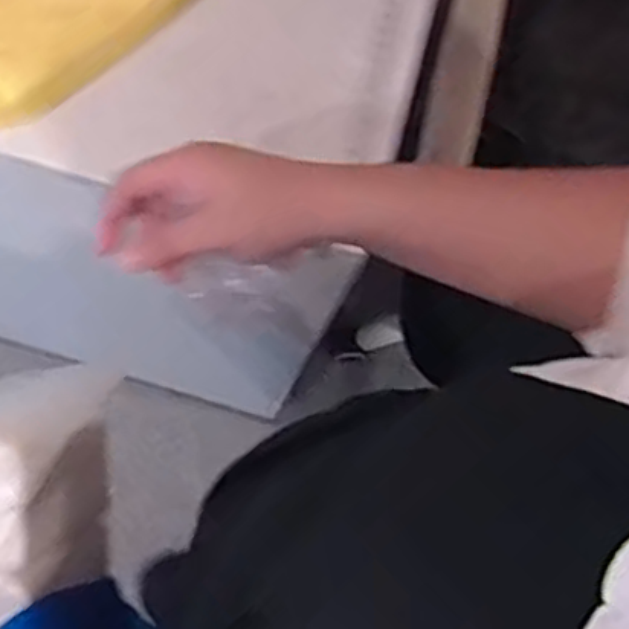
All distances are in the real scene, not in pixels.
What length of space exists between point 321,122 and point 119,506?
0.797 meters

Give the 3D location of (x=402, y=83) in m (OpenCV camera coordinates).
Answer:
(0.059, -0.157, 0.587)

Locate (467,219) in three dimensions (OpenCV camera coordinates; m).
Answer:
(0.070, -0.044, 0.406)

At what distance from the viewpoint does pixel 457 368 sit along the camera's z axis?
3.031 feet

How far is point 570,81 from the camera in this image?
0.909 m

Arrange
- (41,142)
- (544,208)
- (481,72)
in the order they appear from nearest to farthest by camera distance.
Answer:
1. (544,208)
2. (41,142)
3. (481,72)

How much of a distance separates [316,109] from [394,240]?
8.19 inches

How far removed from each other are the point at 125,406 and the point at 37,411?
0.136 metres

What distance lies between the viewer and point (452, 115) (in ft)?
2.768

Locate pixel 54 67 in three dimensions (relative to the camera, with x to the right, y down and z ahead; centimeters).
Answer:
(-17.6, -16.7, 56.0)

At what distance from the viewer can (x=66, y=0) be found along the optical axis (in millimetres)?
555

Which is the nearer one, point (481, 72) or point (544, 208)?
point (544, 208)

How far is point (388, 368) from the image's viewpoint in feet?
4.298

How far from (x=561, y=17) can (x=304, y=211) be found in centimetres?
59.5

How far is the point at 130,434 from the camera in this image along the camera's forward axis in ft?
4.014

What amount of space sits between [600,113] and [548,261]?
22.46 inches

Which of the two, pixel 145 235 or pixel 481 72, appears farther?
pixel 481 72

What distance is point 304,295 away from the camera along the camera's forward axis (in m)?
0.703

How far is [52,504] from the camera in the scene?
48.6cm

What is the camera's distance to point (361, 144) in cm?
58.8

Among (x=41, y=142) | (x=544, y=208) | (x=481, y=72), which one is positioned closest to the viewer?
(x=544, y=208)

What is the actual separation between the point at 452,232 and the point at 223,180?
0.110 m
